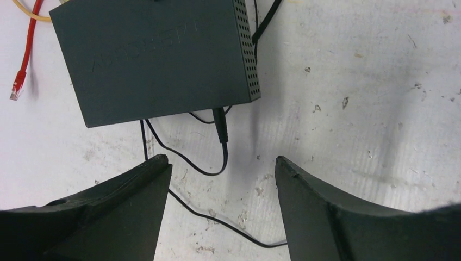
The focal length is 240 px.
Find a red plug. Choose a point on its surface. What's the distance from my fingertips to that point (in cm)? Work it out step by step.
Where the fingertips would meet: at (221, 160), depth ≈ 14.9 cm
Red plug: at (19, 79), depth ≈ 32.2 cm
Ahead = object depth - fingertip depth = 32.2 - 14.9 = 17.3 cm
Right of the fingertips ≈ -28.5 cm
Down from the fingertips ≈ -9.2 cm
Distance = √(ahead² + right² + down²) = √(17.3² + (-28.5)² + (-9.2)²) = 34.6 cm
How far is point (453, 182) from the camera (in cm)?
17.9
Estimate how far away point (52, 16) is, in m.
0.187
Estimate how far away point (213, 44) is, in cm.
14.4
